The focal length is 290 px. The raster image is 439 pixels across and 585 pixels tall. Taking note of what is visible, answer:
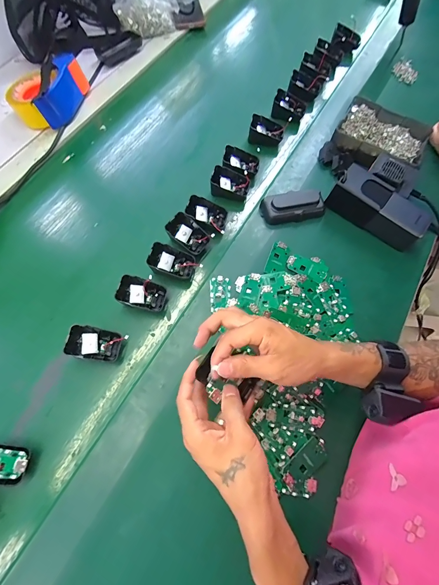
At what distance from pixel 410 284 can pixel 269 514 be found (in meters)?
0.409

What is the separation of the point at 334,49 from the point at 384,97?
241 millimetres

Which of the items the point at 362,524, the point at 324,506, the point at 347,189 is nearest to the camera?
the point at 362,524

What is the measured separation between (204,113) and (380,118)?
35.8 cm

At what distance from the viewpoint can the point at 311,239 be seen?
50.7cm

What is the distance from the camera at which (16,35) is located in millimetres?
610

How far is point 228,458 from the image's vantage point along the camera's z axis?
27.2 cm

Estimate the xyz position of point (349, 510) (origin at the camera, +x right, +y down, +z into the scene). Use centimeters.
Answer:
(14.1, 23.6, 31.9)

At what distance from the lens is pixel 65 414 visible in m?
0.422

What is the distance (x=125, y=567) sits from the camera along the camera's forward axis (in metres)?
0.336

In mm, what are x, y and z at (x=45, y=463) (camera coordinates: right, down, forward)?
(-227, 223, 385)

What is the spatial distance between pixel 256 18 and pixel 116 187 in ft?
1.875

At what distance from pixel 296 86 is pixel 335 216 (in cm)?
31.7

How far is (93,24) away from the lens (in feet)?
2.365

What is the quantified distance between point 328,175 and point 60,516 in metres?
0.667

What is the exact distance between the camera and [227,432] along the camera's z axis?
0.288m

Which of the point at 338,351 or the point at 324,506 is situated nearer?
the point at 338,351

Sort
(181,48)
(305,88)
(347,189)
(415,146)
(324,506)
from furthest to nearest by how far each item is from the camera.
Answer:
(181,48)
(305,88)
(415,146)
(347,189)
(324,506)

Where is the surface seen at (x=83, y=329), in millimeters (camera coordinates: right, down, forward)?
(-189, 52, 411)

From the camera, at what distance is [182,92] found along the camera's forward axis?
2.187ft

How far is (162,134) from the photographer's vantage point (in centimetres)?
60.4

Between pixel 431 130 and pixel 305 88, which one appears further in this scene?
pixel 305 88

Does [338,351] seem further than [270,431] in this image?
No
